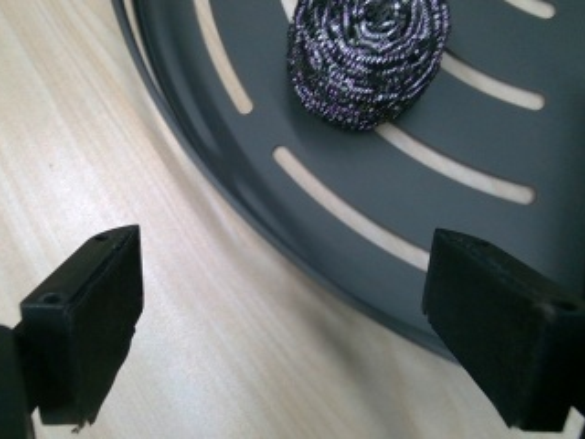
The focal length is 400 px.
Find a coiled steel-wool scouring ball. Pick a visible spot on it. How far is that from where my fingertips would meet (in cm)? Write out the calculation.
Where the fingertips would meet: pixel (275, 242), depth ≈ 11.2 cm
Coiled steel-wool scouring ball: pixel (368, 57), depth ≈ 14.0 cm
Ahead = object depth - fingertip depth = 14.0 - 11.2 = 2.8 cm
Right of the fingertips ≈ 3.5 cm
Down from the fingertips ≈ -6.3 cm
Total distance = √(ahead² + right² + down²) = √(2.8² + 3.5² + (-6.3)²) = 7.7 cm
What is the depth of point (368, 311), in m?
0.16
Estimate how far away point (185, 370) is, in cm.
17.5
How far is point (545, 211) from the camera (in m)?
0.16
